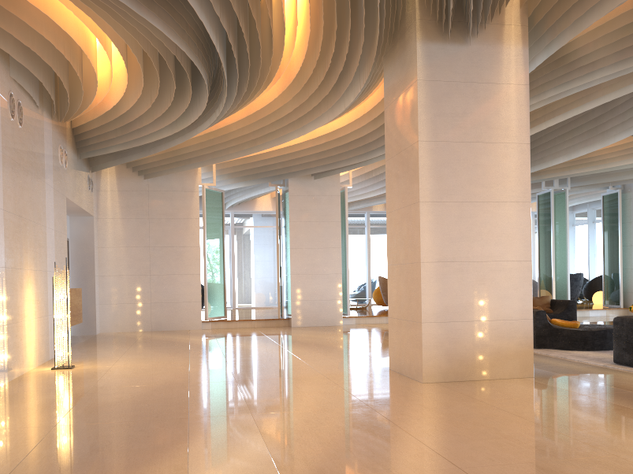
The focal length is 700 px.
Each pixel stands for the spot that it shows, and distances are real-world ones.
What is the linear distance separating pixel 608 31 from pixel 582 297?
1783 cm

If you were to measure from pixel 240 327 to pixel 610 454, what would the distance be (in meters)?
13.1

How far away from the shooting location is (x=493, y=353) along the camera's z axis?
7.24m

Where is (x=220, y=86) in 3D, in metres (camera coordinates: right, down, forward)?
(-1.30, -2.03, 9.70)

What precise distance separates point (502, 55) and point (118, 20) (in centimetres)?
399

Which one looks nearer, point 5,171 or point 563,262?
point 5,171

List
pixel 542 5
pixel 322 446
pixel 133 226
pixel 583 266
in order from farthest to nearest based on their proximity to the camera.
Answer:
pixel 583 266
pixel 133 226
pixel 542 5
pixel 322 446

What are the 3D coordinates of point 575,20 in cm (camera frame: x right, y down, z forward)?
(261, -217, 712)

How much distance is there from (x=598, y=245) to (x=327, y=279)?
12.5 metres

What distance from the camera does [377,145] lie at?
1336 centimetres

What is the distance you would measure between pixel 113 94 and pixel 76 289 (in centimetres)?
377

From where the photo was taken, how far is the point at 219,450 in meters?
4.41

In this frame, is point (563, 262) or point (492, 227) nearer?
point (492, 227)

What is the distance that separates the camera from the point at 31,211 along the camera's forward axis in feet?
31.2

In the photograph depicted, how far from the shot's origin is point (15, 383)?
25.6 ft

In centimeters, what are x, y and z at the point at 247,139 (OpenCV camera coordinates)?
(-125, -176, 1298)

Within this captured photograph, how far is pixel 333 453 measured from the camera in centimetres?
427

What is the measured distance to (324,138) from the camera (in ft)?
46.2

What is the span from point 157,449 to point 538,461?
2394 mm

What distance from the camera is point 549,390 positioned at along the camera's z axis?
646 centimetres

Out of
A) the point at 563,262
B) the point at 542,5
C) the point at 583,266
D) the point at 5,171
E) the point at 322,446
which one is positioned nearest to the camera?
the point at 322,446

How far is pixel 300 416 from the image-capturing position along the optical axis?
5.50m
